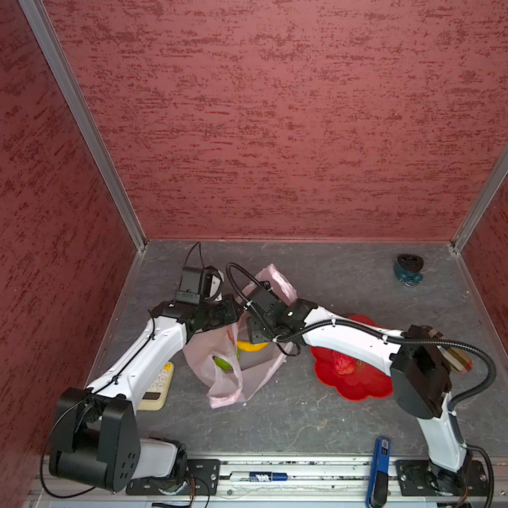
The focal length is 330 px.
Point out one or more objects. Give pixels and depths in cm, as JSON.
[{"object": "blue black handheld device", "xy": [380, 465], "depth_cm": 75.5}]
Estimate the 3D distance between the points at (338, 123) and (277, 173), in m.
0.24
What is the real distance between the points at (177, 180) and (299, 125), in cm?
43.0
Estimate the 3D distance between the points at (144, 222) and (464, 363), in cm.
112.9
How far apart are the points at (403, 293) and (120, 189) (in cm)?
98.5
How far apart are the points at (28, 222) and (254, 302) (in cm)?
53.0
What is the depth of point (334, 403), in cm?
86.7
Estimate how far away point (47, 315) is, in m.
0.78
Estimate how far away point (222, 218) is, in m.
1.19
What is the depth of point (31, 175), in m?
0.74
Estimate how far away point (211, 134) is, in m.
0.94
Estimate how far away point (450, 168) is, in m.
1.04
